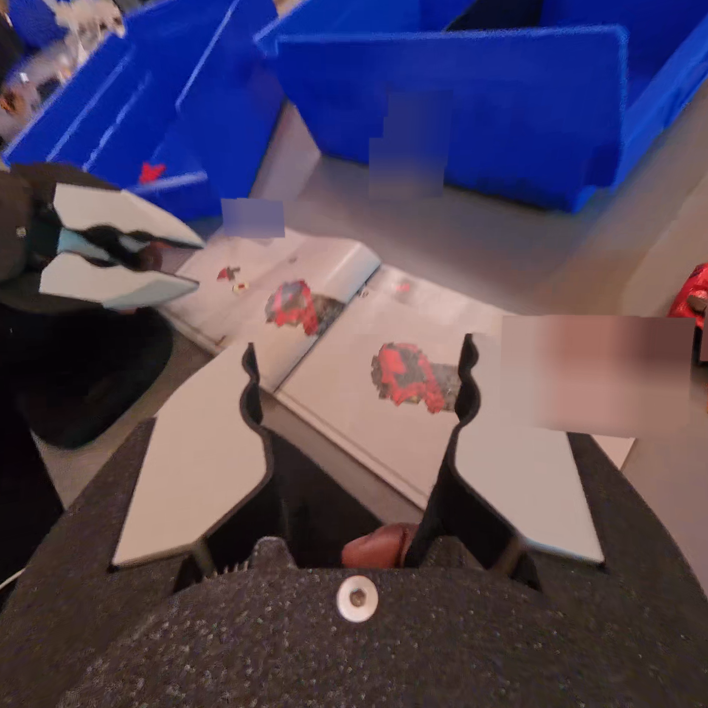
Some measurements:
the point at (65, 267) depth: 22 centimeters.
the point at (530, 181) depth from viewpoint: 23 centimeters.
the point at (370, 341)-to-point at (49, 23) depth gap: 91 centimeters.
distance the point at (83, 155) to the point at (49, 23): 128 centimeters.
